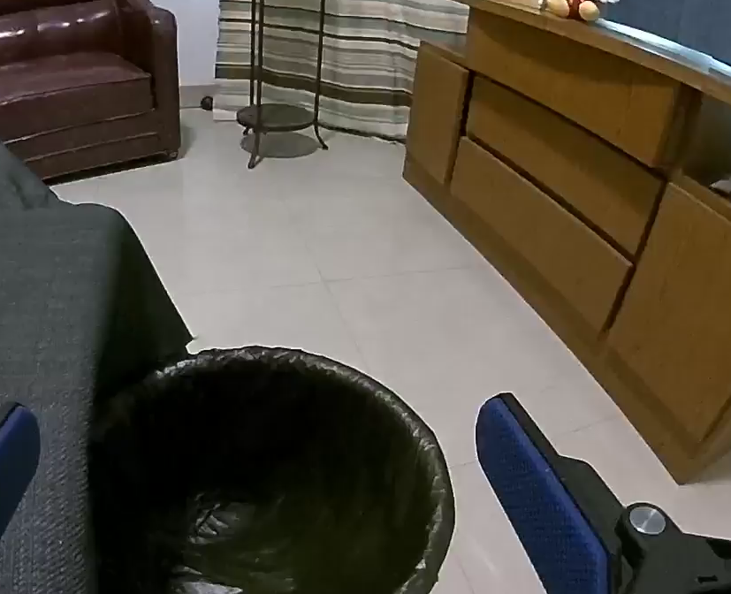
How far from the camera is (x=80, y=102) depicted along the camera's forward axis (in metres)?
1.451

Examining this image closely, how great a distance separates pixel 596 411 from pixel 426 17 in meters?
1.454

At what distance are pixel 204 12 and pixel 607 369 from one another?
2.014 metres

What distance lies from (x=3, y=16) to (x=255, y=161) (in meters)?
1.163

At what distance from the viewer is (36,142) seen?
142.1 centimetres

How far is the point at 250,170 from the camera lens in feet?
5.821

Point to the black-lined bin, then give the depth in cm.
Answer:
(391, 459), 35.2 cm

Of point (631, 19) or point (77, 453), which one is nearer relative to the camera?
point (77, 453)

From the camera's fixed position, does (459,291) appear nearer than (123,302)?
No

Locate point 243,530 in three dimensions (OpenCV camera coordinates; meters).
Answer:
(-0.086, 0.181, 0.381)

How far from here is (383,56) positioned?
1918 millimetres

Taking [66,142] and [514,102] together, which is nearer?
[514,102]

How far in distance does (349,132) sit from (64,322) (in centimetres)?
202.2

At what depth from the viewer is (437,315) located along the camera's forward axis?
1.268 metres

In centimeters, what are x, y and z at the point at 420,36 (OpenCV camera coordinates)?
(23.4, -94.3, 183.2)

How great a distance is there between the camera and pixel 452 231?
62.79 inches

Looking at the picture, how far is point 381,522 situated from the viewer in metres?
0.335

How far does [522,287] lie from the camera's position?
4.405 feet
